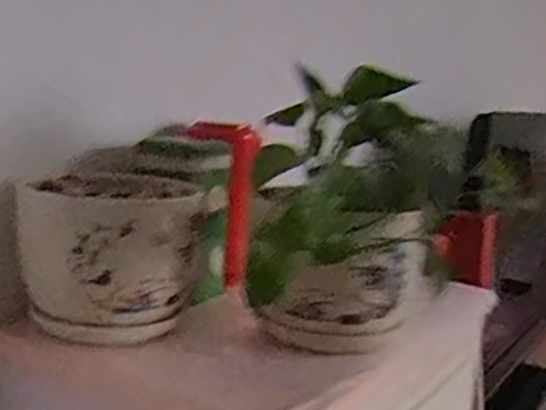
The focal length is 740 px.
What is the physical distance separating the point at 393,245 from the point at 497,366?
6.255 feet

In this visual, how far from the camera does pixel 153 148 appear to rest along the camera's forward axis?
768mm

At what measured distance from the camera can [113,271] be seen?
0.619 meters

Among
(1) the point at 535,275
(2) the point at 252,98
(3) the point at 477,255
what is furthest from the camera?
(1) the point at 535,275

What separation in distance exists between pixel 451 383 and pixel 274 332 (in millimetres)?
348

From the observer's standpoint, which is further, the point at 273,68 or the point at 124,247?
the point at 273,68

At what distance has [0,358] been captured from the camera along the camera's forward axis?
691 mm

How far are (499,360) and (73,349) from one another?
194.7 cm

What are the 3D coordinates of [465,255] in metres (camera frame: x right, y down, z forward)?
(0.322, 0.084, 1.264)

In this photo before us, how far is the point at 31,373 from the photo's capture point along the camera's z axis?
690 millimetres

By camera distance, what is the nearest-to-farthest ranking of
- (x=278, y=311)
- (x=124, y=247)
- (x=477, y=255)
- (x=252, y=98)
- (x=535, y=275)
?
(x=124, y=247), (x=278, y=311), (x=252, y=98), (x=477, y=255), (x=535, y=275)

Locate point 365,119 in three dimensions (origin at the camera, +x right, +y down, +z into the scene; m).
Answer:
(0.094, -0.087, 0.760)

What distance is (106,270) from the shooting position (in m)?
0.620

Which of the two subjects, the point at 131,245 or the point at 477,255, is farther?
the point at 477,255

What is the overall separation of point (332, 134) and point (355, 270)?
14.6 centimetres

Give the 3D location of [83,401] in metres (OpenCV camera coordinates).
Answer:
(-0.176, 0.183, 0.685)

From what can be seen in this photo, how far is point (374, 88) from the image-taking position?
700 mm

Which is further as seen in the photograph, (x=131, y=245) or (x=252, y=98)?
(x=252, y=98)

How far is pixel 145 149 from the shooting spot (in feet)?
2.533

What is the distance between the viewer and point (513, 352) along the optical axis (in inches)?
88.67

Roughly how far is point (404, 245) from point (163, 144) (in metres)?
0.274

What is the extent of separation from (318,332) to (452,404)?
13.85 inches

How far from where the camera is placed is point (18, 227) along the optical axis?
653 millimetres
